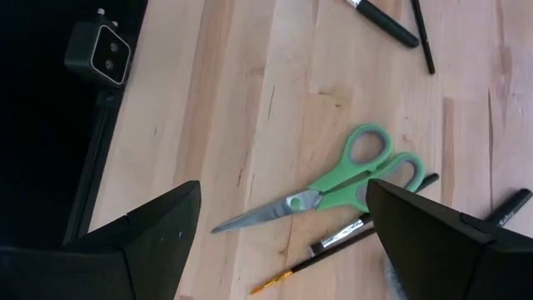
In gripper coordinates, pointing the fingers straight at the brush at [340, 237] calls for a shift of 0.054 m right and 0.099 m down.
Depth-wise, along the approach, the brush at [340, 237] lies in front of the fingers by 0.097 m.
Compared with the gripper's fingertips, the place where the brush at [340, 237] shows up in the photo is lower.
